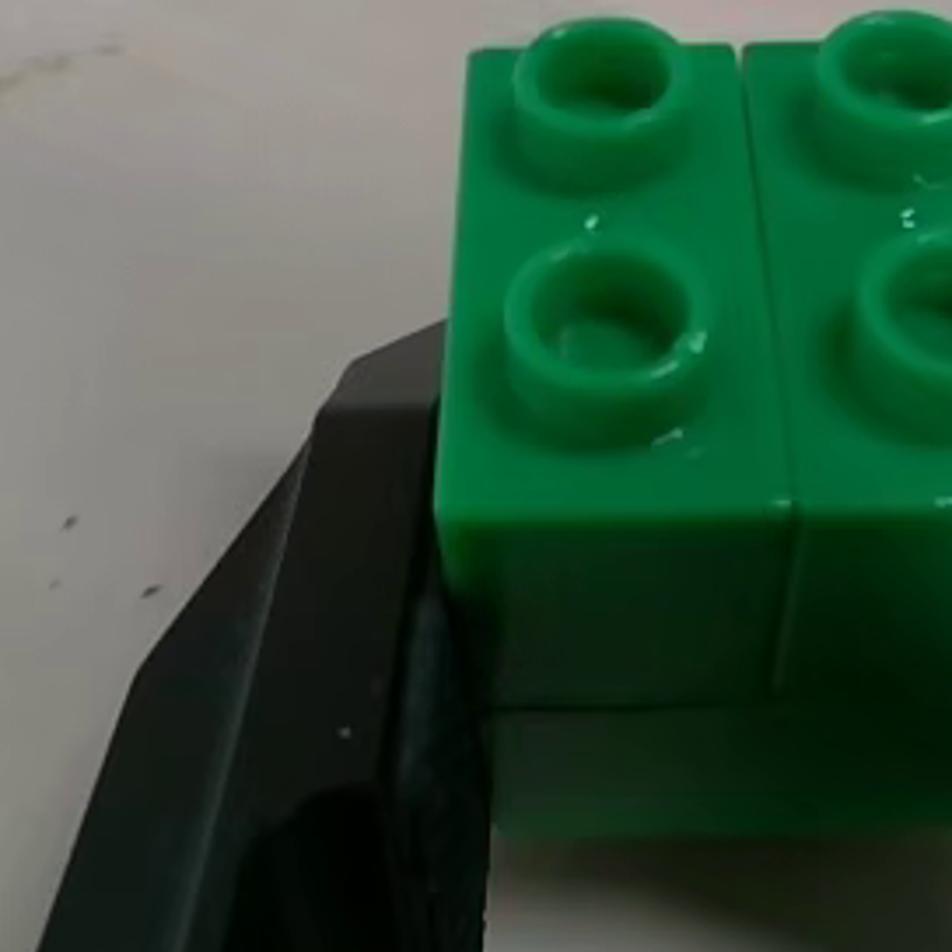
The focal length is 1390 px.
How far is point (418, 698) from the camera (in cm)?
6.3
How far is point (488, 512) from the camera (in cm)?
6.5
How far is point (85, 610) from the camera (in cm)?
9.5
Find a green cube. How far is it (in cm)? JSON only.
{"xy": [614, 467], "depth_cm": 6.5}
